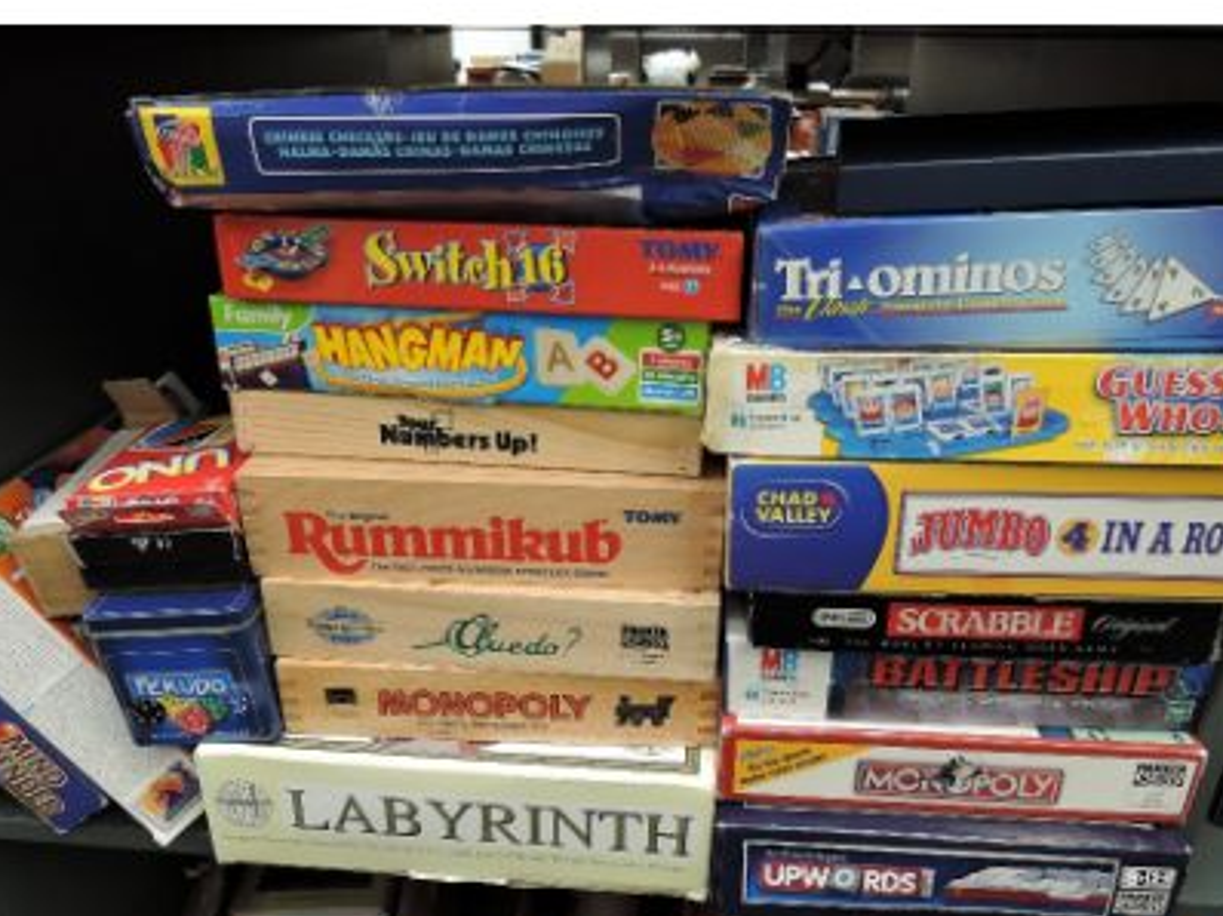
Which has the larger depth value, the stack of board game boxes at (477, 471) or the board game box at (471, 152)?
stack of board game boxes

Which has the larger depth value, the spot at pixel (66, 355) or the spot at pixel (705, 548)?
spot at pixel (66, 355)

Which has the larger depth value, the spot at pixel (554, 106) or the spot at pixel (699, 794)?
spot at pixel (699, 794)

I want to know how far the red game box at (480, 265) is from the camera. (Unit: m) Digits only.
0.735

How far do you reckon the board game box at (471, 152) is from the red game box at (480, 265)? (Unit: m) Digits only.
0.065

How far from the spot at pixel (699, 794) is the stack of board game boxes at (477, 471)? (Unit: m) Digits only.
0.229

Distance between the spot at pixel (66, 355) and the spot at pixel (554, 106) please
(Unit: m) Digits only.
0.437

